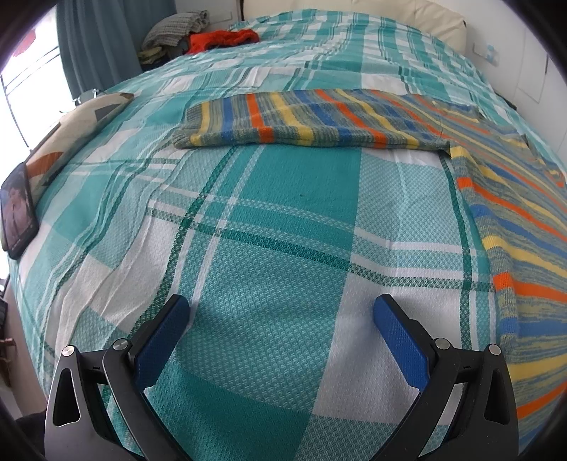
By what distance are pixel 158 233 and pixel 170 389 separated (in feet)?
0.28

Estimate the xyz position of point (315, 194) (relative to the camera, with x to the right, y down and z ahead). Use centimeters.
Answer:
(2.0, -2.4, 12.3)

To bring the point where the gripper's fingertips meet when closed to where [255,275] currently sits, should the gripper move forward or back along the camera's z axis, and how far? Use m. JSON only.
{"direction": "back", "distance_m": 0.033}

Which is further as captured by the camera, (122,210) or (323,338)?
(122,210)

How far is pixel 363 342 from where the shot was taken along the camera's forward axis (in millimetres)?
77

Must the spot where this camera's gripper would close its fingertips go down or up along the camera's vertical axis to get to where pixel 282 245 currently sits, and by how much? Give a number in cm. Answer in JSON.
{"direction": "up", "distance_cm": 3.0}

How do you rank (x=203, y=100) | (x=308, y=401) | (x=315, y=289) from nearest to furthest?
(x=308, y=401)
(x=315, y=289)
(x=203, y=100)

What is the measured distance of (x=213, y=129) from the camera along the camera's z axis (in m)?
0.17

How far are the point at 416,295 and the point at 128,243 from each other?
0.16 meters

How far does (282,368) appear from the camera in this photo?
0.242ft

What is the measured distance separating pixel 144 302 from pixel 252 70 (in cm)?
32.4

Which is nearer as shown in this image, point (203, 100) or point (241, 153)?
point (241, 153)

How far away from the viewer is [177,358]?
77 mm

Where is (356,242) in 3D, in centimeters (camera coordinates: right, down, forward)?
(3.7, 0.3, 10.4)

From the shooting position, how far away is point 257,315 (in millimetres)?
87

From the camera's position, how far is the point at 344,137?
0.15 metres

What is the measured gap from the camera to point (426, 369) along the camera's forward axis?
4.9cm

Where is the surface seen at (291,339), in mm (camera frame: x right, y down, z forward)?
(4, 41, 80)

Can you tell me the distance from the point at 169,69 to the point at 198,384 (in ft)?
3.16

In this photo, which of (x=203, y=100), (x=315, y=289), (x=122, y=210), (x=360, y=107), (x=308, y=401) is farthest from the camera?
(x=203, y=100)

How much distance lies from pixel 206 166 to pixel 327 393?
0.15m

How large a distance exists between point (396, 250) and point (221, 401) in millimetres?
106

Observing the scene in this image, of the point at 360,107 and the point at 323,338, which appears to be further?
the point at 360,107

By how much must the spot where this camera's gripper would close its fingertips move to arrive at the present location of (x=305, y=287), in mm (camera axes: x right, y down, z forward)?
(11, -12, -38)

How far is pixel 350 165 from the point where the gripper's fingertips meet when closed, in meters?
0.10

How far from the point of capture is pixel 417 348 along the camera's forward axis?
5.7cm

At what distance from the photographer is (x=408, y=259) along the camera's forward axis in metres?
0.10
